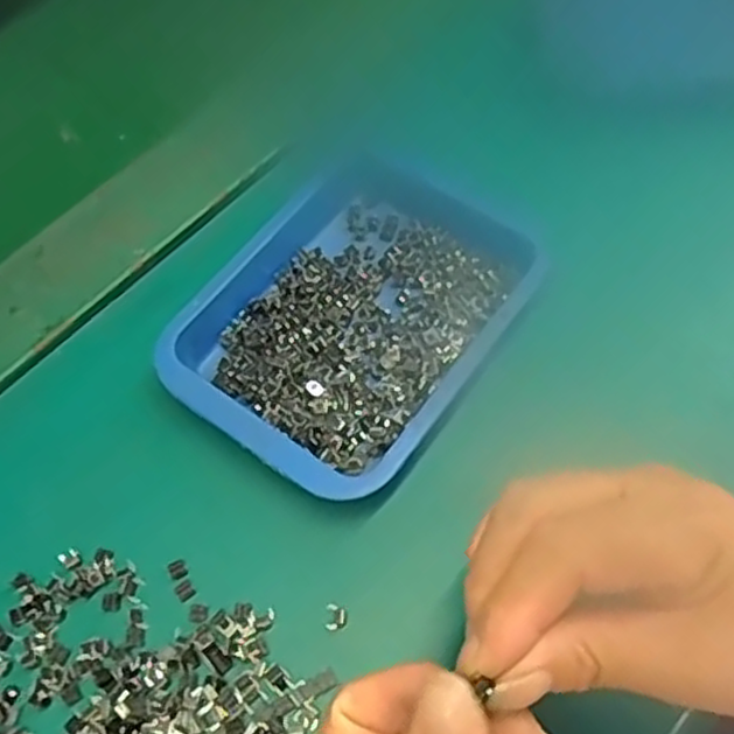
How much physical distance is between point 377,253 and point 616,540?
20.6 centimetres

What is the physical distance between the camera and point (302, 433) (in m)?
0.341

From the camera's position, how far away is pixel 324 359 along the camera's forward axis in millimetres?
356

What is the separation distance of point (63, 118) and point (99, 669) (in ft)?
0.959

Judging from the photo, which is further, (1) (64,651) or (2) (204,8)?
(2) (204,8)

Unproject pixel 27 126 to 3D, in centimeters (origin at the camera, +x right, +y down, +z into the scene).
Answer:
(-18.2, -12.9, 44.3)

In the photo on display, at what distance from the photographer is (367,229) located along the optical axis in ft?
1.296

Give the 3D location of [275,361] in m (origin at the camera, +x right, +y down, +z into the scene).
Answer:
(-0.040, -0.003, 0.358)

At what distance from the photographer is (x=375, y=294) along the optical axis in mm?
374

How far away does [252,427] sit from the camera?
327 mm

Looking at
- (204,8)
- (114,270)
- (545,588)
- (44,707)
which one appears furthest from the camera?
(204,8)

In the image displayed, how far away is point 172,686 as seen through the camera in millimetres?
300

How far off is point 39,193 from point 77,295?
85 mm

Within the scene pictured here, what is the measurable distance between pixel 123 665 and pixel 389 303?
184 mm

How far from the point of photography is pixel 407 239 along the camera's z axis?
0.389 m

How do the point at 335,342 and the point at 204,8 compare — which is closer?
the point at 335,342

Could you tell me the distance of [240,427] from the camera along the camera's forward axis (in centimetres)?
32.8

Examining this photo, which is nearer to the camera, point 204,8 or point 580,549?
point 580,549

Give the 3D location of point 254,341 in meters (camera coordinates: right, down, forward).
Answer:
(-0.050, -0.011, 0.365)

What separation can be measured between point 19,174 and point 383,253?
20.2 centimetres

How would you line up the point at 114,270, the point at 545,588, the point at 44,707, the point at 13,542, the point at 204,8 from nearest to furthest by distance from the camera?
the point at 545,588 < the point at 44,707 < the point at 13,542 < the point at 114,270 < the point at 204,8

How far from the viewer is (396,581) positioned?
1.071 ft

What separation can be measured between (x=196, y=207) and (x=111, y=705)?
0.229 metres
